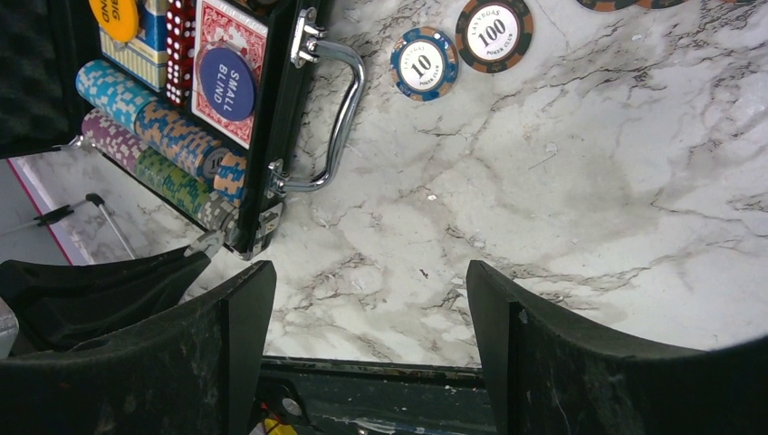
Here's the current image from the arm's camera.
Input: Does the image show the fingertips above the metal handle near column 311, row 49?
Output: No.
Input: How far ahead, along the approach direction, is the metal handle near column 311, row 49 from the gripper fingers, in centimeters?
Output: 13.8cm.
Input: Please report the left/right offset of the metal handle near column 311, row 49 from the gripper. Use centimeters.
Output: 3.8cm to the left.
